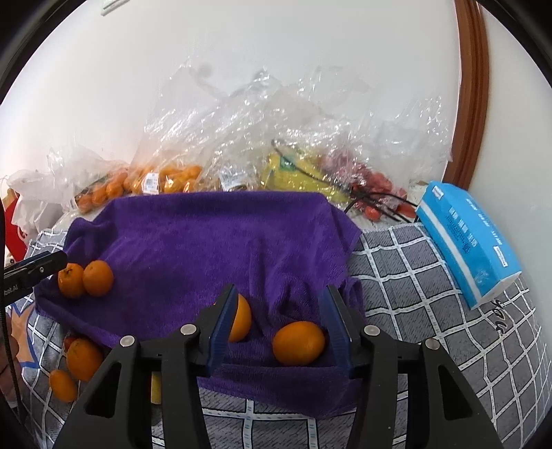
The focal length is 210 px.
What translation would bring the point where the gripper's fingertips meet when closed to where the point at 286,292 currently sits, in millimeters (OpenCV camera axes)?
(4, 11, 44)

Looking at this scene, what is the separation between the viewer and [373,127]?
1.093 ft

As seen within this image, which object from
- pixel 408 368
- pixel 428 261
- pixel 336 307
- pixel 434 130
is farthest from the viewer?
pixel 434 130

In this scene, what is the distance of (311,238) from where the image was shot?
8.35 inches

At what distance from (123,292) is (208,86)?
30.4 cm

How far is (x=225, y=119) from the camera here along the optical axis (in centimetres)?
30.2

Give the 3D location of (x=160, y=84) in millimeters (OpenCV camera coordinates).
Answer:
(-233, -294, 285)

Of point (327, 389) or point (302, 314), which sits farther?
point (302, 314)

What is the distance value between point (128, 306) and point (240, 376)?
0.464ft

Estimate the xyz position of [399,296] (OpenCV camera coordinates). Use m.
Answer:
(0.116, 0.059, 0.176)

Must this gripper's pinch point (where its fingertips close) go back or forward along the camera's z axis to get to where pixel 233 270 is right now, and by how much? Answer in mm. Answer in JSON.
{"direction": "forward", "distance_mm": 73}

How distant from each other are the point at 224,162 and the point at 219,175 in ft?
0.071

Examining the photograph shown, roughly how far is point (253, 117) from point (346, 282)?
0.274 meters

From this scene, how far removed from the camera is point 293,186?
287 mm

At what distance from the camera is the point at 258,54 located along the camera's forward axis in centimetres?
27.1

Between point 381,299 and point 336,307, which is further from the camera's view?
point 381,299

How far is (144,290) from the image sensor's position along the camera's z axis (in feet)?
0.590

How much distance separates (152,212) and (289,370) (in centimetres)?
27.0

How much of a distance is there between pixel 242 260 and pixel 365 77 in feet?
1.256

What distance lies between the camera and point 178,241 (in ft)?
0.777

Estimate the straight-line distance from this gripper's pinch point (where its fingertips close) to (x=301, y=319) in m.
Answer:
0.044

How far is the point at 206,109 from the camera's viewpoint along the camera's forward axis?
0.297 m

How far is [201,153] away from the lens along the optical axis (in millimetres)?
322

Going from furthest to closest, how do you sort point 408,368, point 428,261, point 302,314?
point 428,261, point 302,314, point 408,368

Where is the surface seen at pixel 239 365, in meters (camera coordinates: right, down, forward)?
(-0.024, 0.077, 0.108)

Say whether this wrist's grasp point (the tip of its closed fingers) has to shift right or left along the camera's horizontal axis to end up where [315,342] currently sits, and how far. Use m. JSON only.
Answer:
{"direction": "right", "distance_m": 0.021}

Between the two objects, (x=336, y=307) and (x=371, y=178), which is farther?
(x=371, y=178)
